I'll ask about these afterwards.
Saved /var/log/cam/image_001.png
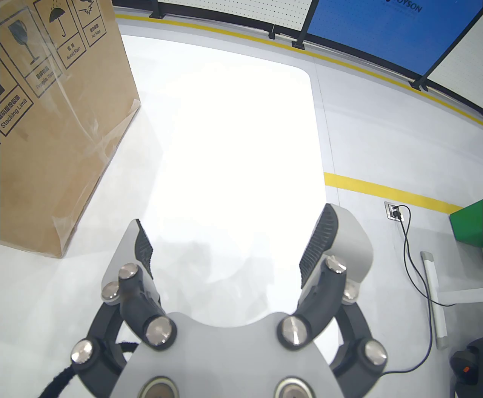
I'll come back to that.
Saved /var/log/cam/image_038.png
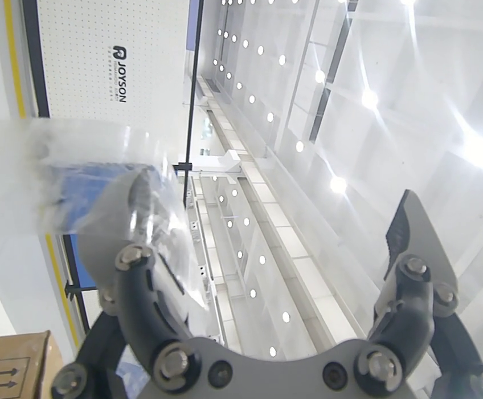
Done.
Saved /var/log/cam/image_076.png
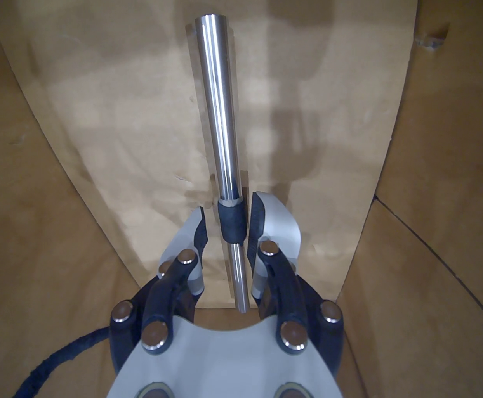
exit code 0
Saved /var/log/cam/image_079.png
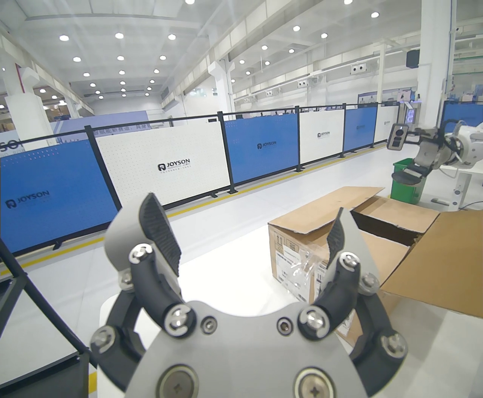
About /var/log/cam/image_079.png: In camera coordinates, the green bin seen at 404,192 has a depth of one hundred eighty centimetres.
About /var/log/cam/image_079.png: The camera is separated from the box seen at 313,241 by thirty-three centimetres.
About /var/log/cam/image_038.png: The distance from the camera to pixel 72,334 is three hundred sixteen centimetres.
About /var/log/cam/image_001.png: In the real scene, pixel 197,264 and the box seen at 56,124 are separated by seventeen centimetres, point to point.
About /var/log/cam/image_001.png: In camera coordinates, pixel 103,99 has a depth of nineteen centimetres.
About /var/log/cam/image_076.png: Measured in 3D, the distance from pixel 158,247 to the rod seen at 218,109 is fourteen centimetres.
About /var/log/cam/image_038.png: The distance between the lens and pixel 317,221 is seven hundred thirty-eight centimetres.
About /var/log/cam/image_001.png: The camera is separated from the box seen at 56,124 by fourteen centimetres.
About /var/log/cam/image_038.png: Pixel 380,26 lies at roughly five hundred forty-four centimetres from the camera.
